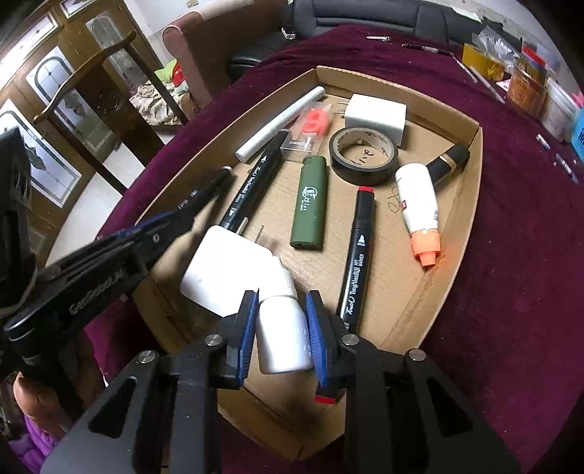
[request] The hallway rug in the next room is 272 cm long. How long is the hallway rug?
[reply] 272 cm
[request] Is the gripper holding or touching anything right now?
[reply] Yes, its black fingers are around a small white bottle with a pointed top.
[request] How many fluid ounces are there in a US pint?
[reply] 16 fluid ounces
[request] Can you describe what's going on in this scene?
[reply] A black robotic gripper is reaching into a shallow tan tray full of small items, including markers, small bottles and white plastic objects. The tray sits on a dark maroon tablecloth, with a few more pens and containers at the upper right. A chair and a patterned glass door are visible in the background.
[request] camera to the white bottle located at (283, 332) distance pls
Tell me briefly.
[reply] The depth is 0.094 meters.
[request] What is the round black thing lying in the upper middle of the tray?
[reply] It looks like a roll of black tape.
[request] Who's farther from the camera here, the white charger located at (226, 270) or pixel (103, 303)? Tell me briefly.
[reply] That's the white charger located at (226, 270).
